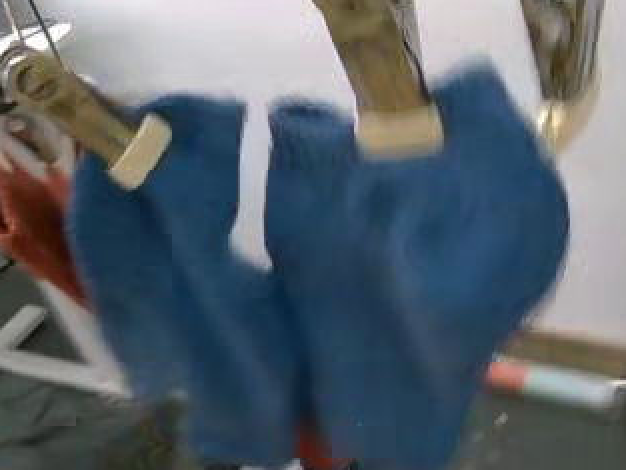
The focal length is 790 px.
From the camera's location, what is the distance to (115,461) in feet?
0.28

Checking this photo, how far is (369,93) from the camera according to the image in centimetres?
21.5

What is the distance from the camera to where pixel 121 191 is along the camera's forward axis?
0.898ft

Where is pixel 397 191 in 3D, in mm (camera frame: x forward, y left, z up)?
(222, -24, 12)

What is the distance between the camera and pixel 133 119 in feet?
0.88

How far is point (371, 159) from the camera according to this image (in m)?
0.22

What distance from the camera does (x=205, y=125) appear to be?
0.907 feet

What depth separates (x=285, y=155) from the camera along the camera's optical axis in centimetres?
24.1

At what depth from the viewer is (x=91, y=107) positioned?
10.06 inches

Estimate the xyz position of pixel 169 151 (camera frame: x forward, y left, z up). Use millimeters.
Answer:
(273, 49, 28)

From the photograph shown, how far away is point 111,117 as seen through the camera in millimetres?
262
